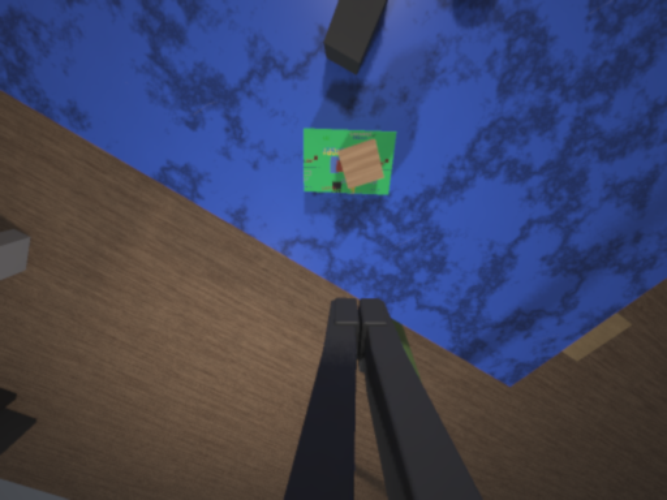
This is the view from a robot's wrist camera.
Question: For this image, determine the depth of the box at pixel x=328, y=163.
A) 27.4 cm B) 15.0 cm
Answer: A) 27.4 cm

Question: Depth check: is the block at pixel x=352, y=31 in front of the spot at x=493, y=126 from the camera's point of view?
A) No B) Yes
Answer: B) Yes

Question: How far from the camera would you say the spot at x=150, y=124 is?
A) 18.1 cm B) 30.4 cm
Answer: B) 30.4 cm

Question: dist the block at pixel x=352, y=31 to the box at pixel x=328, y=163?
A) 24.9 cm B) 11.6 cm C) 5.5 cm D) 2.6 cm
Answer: B) 11.6 cm

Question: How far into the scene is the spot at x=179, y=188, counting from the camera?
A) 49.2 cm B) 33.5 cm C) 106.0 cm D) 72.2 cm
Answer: B) 33.5 cm

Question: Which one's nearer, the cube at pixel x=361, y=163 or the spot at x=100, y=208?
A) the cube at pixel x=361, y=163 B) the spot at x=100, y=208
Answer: A) the cube at pixel x=361, y=163

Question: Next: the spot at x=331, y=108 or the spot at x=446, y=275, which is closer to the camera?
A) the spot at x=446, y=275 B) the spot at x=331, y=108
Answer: B) the spot at x=331, y=108

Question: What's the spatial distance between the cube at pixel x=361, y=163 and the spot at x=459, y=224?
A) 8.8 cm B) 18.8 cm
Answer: B) 18.8 cm

